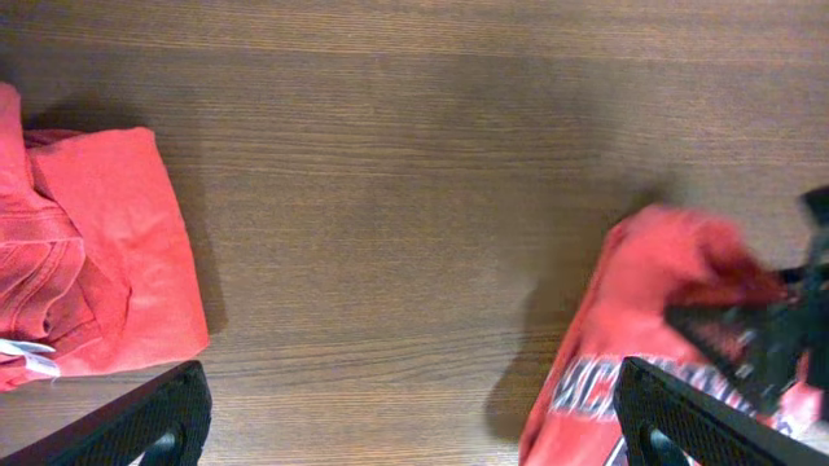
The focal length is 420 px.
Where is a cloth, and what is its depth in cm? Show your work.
Position in the image: (101, 302)
Edge pixels: (104, 131), (104, 373)
Apparent span = 373 - 131 = 242 px
Real span ≈ 17.5 cm
Distance from the camera = focal length · real span / apparent span = 420 · 17.5 / 242 = 30.4 cm
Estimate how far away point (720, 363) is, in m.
0.246
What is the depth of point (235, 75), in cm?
34.3
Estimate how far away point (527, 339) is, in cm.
35.5
